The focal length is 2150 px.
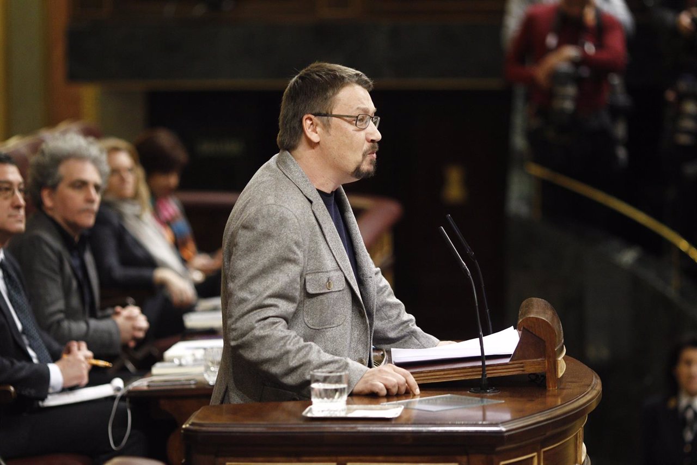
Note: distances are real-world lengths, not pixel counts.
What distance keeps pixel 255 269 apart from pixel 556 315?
2.50 feet

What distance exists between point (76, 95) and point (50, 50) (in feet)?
1.95

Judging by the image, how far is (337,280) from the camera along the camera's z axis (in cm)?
537

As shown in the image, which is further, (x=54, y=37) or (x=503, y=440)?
(x=54, y=37)

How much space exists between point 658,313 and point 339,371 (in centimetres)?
777

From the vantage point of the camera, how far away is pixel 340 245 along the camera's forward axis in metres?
5.45

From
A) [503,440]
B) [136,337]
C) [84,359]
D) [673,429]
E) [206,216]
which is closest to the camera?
[503,440]

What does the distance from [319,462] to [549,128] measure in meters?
8.98

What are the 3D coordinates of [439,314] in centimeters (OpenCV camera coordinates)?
(89, 81, 2112)

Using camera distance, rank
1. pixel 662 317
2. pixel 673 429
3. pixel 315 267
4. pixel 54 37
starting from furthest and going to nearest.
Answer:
pixel 54 37
pixel 662 317
pixel 673 429
pixel 315 267

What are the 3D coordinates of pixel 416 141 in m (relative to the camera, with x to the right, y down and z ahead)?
(0.68, -0.90, 21.39)

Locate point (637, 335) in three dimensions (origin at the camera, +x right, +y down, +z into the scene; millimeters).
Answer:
(1770, 628, 13172)

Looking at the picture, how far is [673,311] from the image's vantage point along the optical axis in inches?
474

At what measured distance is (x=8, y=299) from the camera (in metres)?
6.87

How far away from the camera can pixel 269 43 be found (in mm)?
18656

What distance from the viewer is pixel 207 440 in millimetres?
4590

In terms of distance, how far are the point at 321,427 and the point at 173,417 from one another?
7.77ft

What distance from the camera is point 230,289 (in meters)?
5.14

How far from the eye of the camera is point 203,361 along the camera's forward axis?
285 inches

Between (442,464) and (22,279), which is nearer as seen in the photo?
(442,464)

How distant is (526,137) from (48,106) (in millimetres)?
6743

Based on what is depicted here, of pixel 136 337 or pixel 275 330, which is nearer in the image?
pixel 275 330

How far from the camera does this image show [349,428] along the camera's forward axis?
14.8ft
